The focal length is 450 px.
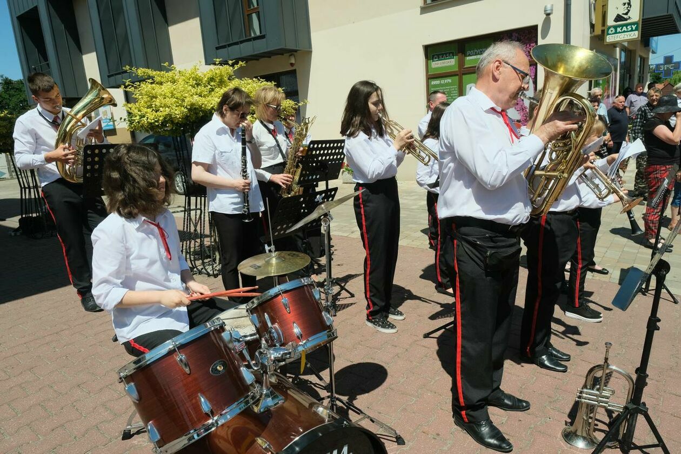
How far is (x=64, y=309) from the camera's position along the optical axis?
4988 mm

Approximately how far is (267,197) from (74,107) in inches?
84.1

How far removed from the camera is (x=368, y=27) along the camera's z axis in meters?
11.6

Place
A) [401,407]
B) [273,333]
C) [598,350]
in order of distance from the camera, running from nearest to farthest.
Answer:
[273,333], [401,407], [598,350]

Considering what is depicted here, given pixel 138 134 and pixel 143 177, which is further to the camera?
pixel 138 134

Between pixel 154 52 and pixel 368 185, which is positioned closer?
pixel 368 185

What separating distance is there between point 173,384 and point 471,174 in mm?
1740

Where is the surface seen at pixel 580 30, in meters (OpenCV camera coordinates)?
(4.83, -3.96, 9.09)

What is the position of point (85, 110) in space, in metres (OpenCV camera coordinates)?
(-2.58, -1.18, 4.55)

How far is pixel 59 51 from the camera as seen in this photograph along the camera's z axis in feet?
63.7

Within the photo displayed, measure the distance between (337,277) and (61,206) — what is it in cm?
305

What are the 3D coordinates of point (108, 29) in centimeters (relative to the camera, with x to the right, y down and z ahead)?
(-898, -766, 1750)

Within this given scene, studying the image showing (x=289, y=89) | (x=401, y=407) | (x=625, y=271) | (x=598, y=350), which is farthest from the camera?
(x=289, y=89)

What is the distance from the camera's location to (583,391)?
8.18 ft

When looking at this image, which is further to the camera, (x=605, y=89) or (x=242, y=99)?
(x=605, y=89)

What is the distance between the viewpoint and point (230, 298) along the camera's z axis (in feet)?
13.3

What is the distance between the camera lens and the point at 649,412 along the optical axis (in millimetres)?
2775

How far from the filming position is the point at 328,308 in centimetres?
280

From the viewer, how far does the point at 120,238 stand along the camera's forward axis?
7.70ft

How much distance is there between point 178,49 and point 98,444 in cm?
1592

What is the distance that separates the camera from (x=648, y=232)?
5.88 metres

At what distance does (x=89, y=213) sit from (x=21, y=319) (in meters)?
1.32

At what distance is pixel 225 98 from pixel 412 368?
2.64 meters
